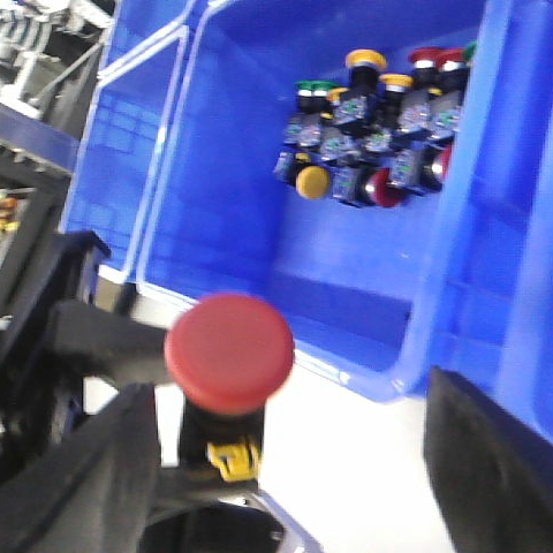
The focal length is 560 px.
If a sonar at the camera pinged, whose echo would come back last, the yellow button at column 312, row 181 or the red button at column 230, row 345?
the yellow button

Suppose the image is cut down the middle and the two halves trade places. Would the part of the blue crate at column 107, row 204 then sit in the left-hand half?
no

